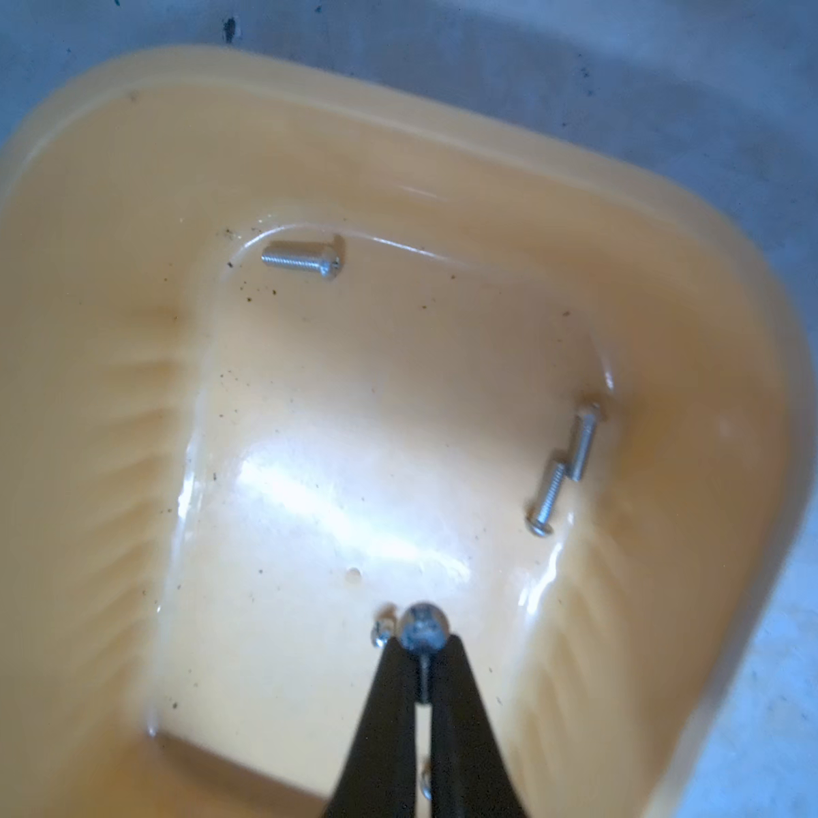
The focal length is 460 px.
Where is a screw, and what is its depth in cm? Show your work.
Location: (540, 512)
Edge pixels: (536, 535), (555, 458)
Size in pixels = sqrt((555 - 536)^2 + (535 - 458)^2) = 79 px
Real size ≈ 2.5 cm
Distance = focal length * real size / size in pixels = 460 * 2.5 / 79 = 14.6 cm
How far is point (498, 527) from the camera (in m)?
0.15
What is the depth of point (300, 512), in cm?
16.0
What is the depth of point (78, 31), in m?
0.14
